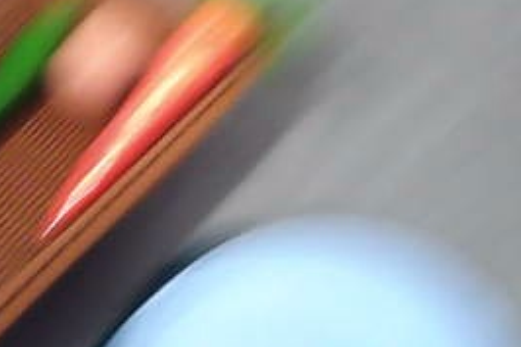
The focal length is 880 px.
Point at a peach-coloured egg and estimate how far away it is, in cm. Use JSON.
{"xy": [106, 51], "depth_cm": 53.3}
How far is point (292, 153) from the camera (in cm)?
54.2
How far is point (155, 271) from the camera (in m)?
0.498
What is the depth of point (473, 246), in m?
0.492
